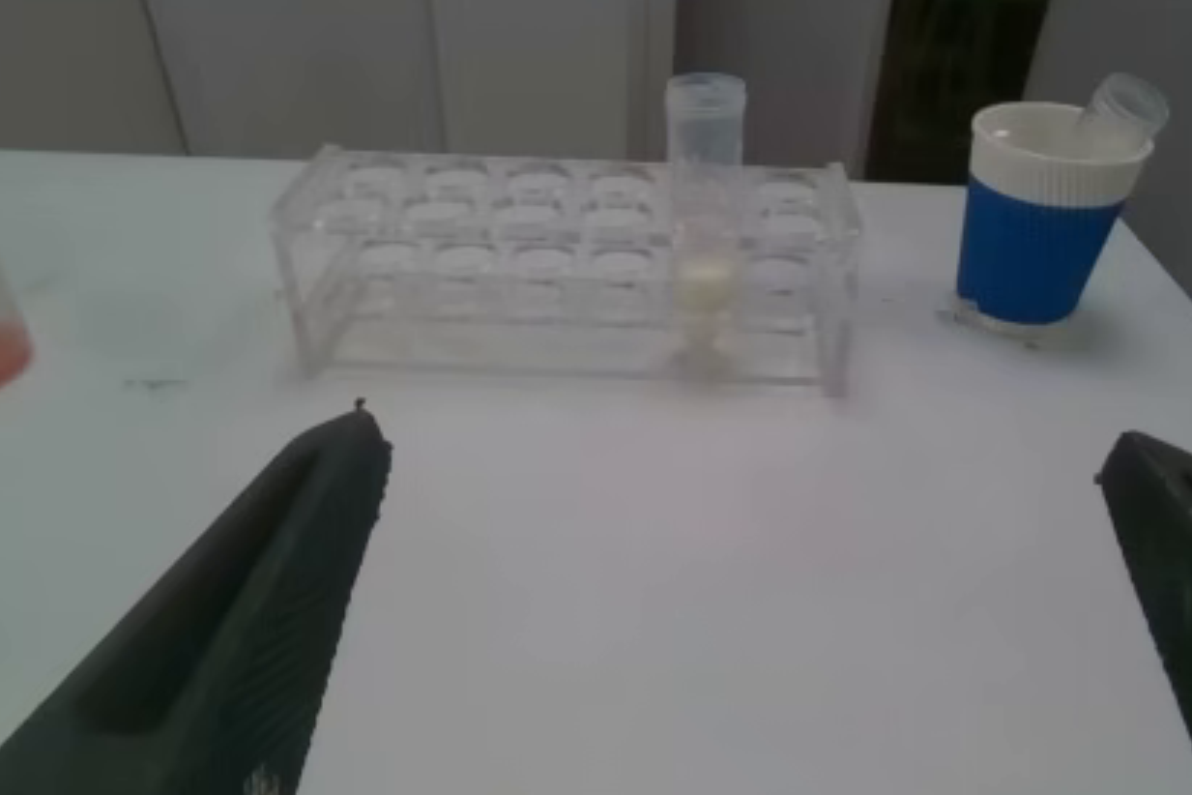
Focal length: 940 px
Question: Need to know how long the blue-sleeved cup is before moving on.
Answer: 10.5cm.

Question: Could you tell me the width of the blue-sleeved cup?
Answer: 6.4cm, roughly.

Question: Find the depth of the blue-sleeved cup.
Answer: Somewhere near 40.1cm.

